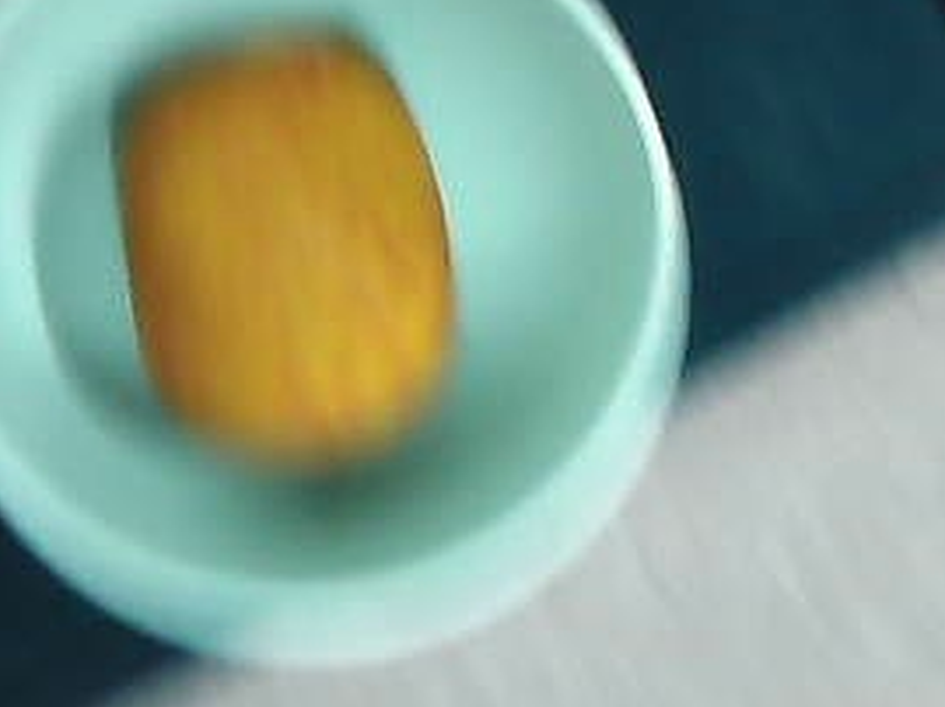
**Ignore everything else; how wide is the yellow-brown fruit at <285, 246>?**
5.5 cm

**Could you tell me how long the yellow-brown fruit at <285, 246> is in the real world?**
7.8 cm

